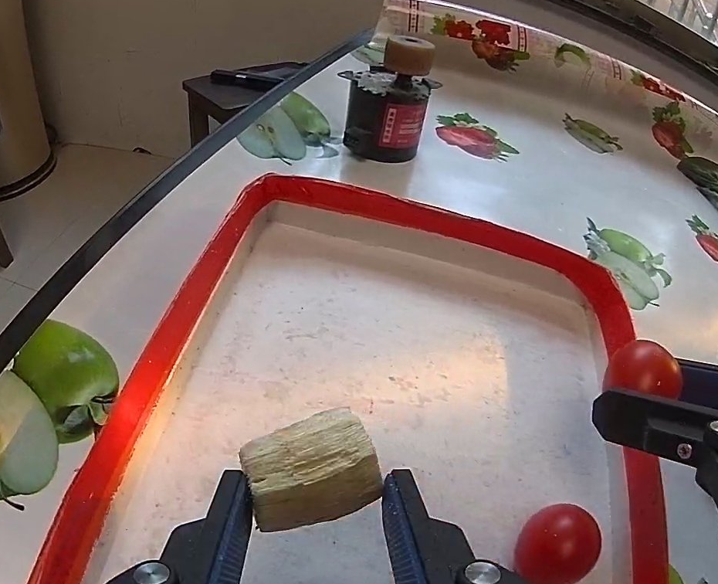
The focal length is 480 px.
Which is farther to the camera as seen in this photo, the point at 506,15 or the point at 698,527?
the point at 506,15

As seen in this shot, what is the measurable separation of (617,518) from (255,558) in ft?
0.49

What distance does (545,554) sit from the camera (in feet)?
0.43

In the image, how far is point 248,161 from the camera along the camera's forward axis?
11.27 inches

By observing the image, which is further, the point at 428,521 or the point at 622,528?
the point at 622,528

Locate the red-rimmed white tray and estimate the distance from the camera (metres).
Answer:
[439,217], 0.250 metres

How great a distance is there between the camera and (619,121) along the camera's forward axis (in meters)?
0.54

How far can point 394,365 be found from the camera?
207 mm

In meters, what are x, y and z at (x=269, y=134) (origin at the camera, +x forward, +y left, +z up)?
(0.314, 0.060, 0.110)

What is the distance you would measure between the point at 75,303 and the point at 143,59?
1.63 m

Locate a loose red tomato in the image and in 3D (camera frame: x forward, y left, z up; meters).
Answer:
(558, 543), at (0.133, -0.069, -0.080)

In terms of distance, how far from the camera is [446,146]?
383 millimetres

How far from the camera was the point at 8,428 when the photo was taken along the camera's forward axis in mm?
140

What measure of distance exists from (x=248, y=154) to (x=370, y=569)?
0.811 feet

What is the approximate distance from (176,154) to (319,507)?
6.027ft

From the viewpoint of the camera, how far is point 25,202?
144.9 cm

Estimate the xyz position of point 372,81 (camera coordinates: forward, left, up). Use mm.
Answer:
(322, -12, 153)

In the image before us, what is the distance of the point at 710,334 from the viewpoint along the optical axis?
275mm

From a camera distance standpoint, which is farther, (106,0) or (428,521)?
(106,0)
